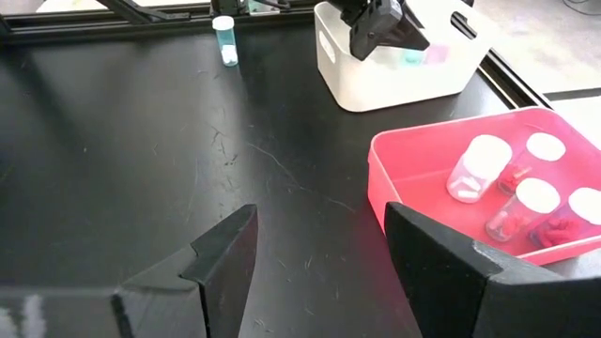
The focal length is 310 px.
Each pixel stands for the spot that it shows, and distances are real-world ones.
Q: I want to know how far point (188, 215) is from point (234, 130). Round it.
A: 12cm
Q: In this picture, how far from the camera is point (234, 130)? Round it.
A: 36cm
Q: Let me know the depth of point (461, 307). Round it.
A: 7cm
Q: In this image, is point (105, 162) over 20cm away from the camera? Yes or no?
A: yes
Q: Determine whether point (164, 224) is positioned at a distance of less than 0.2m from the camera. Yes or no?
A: no
